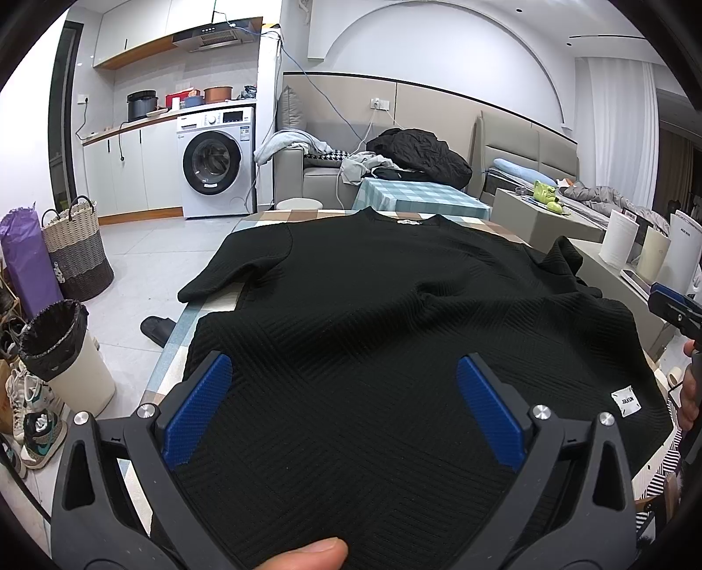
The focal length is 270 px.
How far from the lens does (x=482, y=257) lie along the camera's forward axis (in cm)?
52.8

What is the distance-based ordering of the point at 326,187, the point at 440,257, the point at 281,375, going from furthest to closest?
the point at 326,187, the point at 440,257, the point at 281,375

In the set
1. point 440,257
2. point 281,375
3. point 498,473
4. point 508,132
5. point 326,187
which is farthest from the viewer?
point 508,132

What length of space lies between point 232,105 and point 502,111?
124.59 inches

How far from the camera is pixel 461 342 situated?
312 millimetres

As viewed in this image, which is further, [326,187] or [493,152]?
[493,152]

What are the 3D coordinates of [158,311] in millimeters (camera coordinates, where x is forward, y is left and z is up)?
(1119, 923, -161)

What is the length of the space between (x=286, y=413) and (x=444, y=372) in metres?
0.17

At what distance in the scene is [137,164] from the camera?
198.4cm

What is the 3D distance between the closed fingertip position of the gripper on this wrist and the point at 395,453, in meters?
0.14

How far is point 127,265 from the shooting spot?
4.812 feet

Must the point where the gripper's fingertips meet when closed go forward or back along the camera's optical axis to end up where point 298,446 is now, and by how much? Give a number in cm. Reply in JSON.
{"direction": "forward", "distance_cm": 6.6}

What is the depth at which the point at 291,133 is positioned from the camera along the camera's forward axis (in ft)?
6.08

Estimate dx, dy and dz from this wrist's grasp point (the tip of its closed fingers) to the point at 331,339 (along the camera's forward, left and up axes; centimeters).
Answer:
(15.5, 1.2, -3.0)

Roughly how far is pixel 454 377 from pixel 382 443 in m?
0.12

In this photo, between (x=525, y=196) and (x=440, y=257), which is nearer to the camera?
(x=440, y=257)

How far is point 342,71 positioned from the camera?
2354 mm

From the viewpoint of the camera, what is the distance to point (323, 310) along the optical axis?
30.0 centimetres

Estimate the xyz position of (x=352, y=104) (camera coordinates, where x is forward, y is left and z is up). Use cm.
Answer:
(254.1, -10.7, 191.7)

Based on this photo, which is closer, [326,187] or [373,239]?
[373,239]

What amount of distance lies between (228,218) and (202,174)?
0.49 metres

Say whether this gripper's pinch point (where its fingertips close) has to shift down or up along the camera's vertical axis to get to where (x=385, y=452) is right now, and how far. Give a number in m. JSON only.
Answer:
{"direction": "down", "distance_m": 0.113}

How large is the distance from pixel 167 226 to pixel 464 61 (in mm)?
3785

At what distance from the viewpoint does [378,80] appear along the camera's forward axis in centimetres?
242.0

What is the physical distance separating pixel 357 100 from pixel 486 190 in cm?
182.2

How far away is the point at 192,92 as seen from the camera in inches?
82.36

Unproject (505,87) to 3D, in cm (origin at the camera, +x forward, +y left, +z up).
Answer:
(238.3, -210.6, 248.3)
